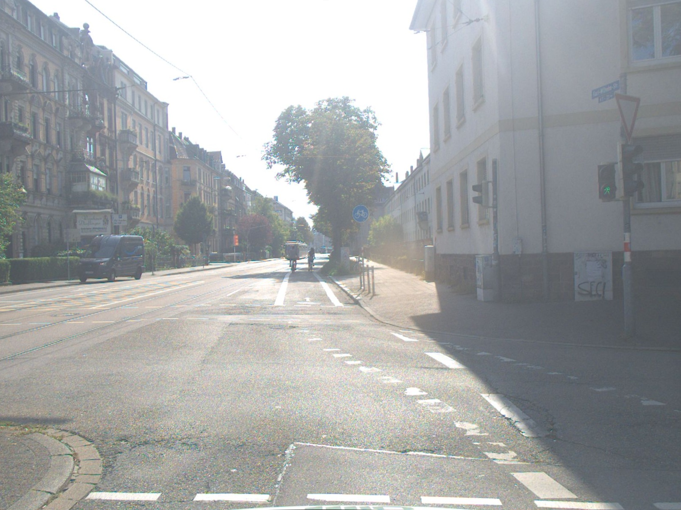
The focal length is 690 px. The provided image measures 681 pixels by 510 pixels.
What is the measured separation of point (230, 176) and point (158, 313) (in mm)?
53379

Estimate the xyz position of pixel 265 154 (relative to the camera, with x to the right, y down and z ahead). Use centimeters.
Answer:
(-588, -755, 5389)

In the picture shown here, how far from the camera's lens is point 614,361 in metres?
8.95

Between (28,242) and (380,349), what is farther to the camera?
(28,242)

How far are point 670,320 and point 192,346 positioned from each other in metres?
8.38

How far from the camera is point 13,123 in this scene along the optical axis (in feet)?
145

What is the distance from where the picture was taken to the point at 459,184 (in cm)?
2200

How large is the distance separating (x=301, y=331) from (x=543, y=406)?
22.6 feet

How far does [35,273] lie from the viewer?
37.4 m

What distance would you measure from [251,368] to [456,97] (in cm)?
1524

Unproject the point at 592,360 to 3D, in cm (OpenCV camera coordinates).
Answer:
(329, 131, 909)

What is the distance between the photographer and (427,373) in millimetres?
8109

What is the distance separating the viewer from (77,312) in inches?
713

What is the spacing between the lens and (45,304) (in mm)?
22051

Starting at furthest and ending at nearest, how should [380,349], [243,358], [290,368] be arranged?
1. [380,349]
2. [243,358]
3. [290,368]

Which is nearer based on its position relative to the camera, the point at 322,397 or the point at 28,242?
the point at 322,397

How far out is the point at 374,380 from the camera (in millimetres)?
7836

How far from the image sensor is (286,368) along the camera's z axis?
862cm

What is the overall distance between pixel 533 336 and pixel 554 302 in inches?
144

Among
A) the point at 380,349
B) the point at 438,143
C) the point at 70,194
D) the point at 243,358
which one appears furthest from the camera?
the point at 70,194

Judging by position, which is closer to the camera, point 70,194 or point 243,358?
point 243,358

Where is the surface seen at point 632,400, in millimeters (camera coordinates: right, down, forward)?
(2779, 1326, 6620)

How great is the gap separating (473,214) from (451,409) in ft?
46.0
